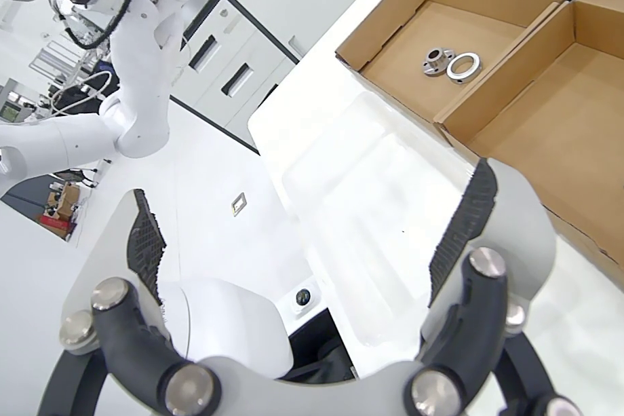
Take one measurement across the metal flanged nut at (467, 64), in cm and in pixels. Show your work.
Real size ≈ 5.7 cm
Opposite edges: (448, 77), (478, 57)
Size in the image = √((478 - 448)² + (77 - 57)²) = 36 px
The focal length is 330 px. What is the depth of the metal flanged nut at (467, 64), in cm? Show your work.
Depth = focal length · real size / size in the image = 330 · 5.7 / 36 = 52.2 cm
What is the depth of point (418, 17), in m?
0.634
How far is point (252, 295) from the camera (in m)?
0.576
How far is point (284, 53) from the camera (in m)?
1.093
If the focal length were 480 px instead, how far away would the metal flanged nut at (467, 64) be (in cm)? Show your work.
Depth = focal length · real size / size in the image = 480 · 5.7 / 36 = 76.0 cm
